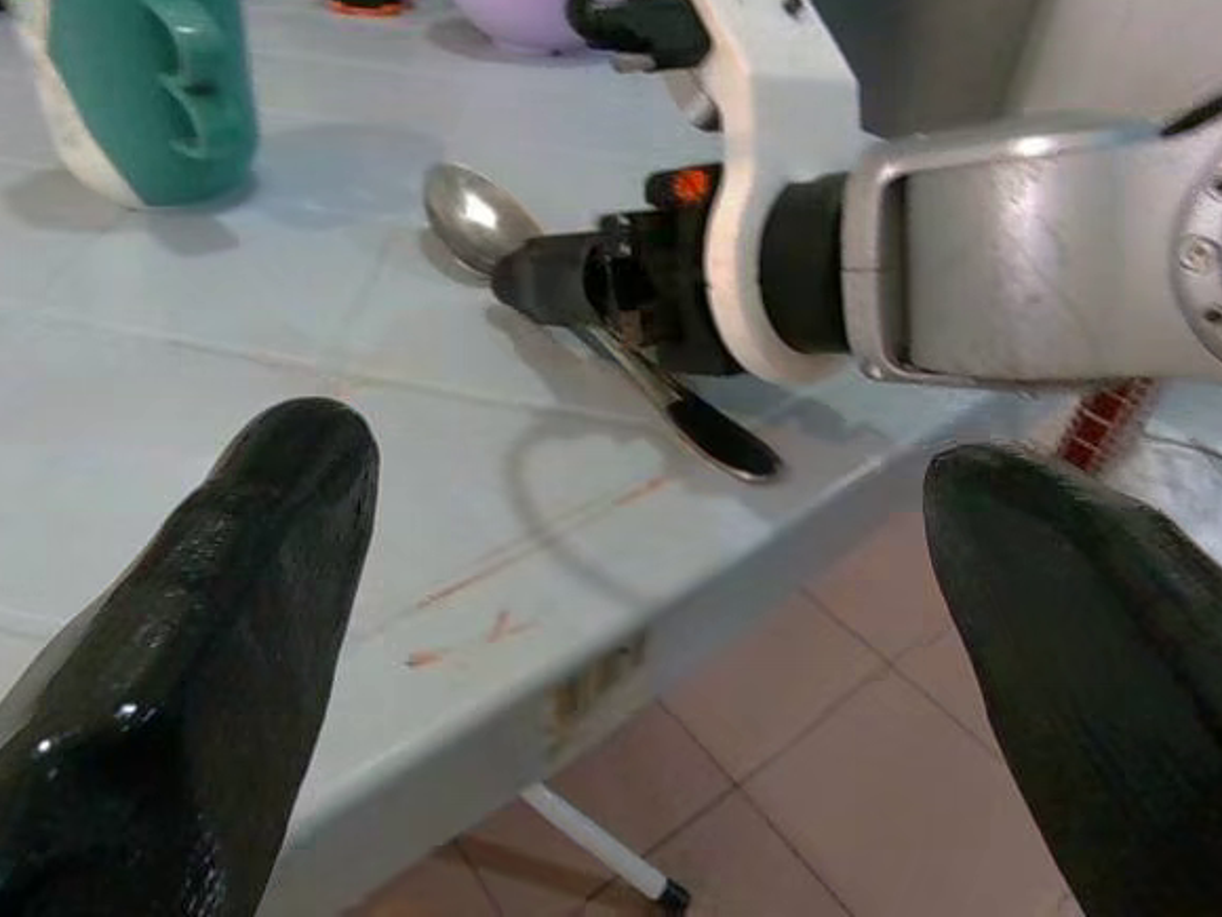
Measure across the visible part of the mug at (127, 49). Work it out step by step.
Physical size ≈ 7.1 cm
Endpoints: (31, 62), (242, 35)
Size in the image = sqrt((242 - 31)^2 + (62 - 35)^2) = 213 px
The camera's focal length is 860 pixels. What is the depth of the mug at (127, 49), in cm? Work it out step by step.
Depth = focal length * physical size / size in the image = 860 * 7.1 / 213 = 28.7 cm
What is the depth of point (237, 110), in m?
0.32
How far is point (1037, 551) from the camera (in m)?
0.08
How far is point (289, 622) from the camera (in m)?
0.07
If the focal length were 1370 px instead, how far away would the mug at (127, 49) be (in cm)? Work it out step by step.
Depth = focal length * physical size / size in the image = 1370 * 7.1 / 213 = 45.7 cm
